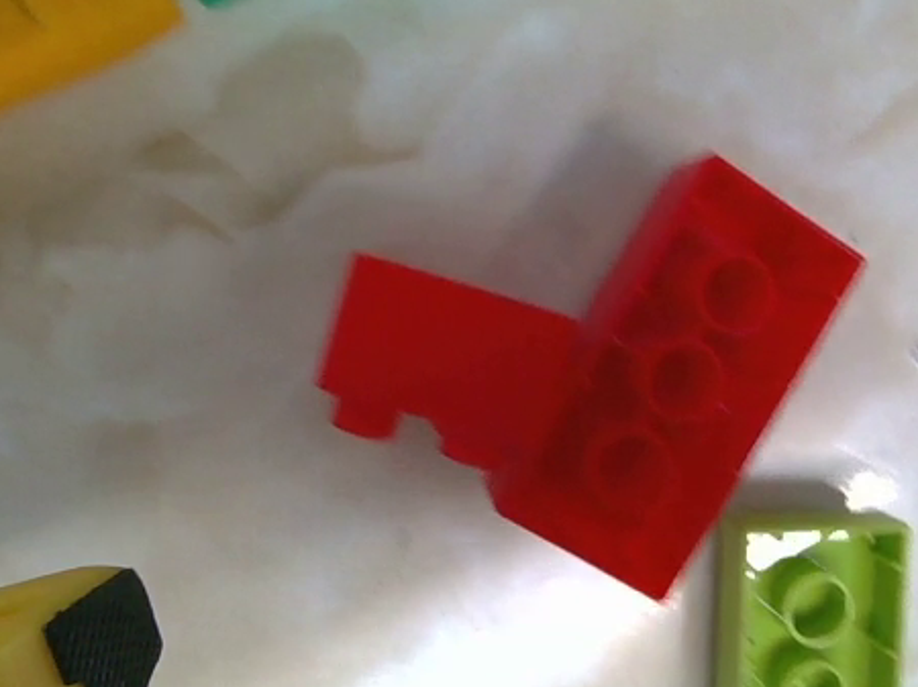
fingers to the red L-shaped lego seen at 592,376 forward along the approach axis	0.039 meters.
TCP delta to the light green lego seen at 810,661	0.047 meters to the right, then 0.044 meters down, then 0.031 meters forward.
sideways offset of the red L-shaped lego seen at 592,376 from fingertips	0.007 meters to the right.
